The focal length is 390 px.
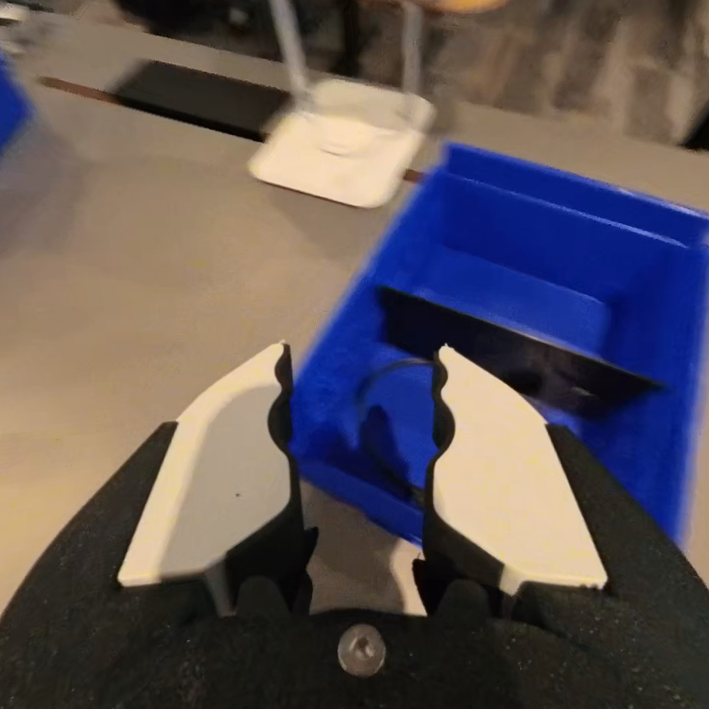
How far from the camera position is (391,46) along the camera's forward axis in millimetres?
2047

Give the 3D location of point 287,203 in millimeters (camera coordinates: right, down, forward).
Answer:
(-77, -173, 465)

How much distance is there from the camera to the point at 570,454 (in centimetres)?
8.1

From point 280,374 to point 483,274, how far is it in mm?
335

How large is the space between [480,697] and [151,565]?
0.050 m

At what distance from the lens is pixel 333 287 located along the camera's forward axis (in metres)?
0.400

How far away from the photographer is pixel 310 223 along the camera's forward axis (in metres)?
0.448

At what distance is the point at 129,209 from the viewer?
18.43 inches

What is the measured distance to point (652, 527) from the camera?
6.5 centimetres

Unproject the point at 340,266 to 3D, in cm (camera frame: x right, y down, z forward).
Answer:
(-1.5, -9.0, 41.4)

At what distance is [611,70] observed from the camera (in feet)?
6.206

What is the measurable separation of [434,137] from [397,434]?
0.400 metres

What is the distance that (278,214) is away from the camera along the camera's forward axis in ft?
1.497

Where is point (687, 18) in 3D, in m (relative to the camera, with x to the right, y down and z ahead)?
(1.718, -1.727, 2.111)

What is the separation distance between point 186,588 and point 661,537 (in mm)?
78

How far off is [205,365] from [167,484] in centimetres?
30.2

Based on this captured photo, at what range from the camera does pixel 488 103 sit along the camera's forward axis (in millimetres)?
1796

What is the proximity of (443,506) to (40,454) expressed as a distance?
1.236 ft
